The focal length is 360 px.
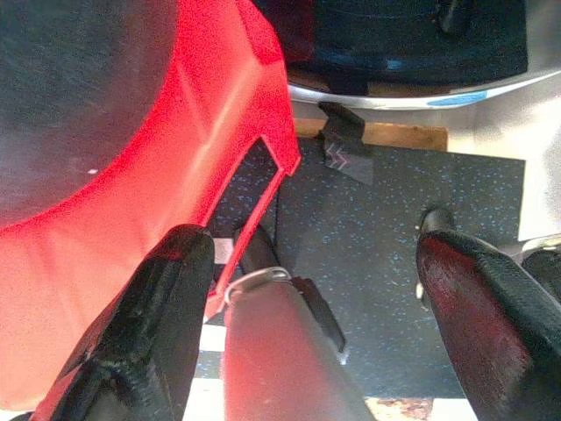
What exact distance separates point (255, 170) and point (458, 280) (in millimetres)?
588

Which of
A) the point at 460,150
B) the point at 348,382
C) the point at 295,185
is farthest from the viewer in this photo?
the point at 460,150

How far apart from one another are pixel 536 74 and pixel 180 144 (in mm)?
512

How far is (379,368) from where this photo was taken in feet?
2.274

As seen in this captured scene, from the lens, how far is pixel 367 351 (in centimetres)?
68.9

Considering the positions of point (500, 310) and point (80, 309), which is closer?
point (500, 310)

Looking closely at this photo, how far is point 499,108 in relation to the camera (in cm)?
78.4

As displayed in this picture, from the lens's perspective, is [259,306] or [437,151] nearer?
[259,306]

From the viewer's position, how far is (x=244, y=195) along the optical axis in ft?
2.149

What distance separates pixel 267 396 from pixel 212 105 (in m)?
0.166

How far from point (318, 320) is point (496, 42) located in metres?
0.521

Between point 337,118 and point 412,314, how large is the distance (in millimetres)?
412

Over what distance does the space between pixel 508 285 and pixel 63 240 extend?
220mm

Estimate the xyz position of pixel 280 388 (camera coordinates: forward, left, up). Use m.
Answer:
(0.166, 0.001, -0.083)

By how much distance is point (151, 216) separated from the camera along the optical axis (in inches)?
8.55

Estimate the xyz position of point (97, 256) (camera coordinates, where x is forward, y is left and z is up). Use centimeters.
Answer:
(21.2, 11.0, -2.8)

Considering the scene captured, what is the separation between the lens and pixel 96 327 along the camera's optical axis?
0.200 ft

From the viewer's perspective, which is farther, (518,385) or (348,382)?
(348,382)

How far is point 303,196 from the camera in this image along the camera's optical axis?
660mm

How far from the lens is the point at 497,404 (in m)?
0.066

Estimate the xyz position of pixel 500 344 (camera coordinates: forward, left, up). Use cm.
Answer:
(6.4, -3.9, -2.4)

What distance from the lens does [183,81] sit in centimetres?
21.5

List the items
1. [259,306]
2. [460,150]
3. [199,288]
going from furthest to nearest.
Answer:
[460,150]
[259,306]
[199,288]
